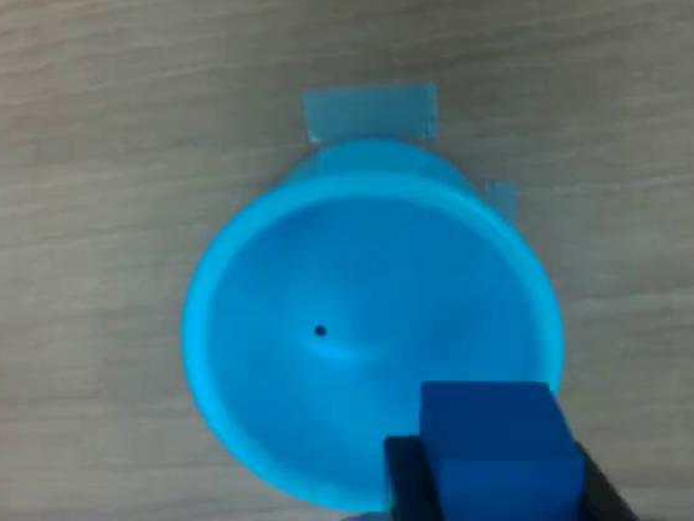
### Tell me how long the blue strip near (385, 112) is, end to end.
a. 4 centimetres
b. 2 centimetres
c. 9 centimetres
d. 1 centimetre
a

### how far is the blue bin near (369, 279) from the blue strip near (385, 112) in real life
a. 25 centimetres
b. 3 centimetres
c. 6 centimetres
d. 12 centimetres
c

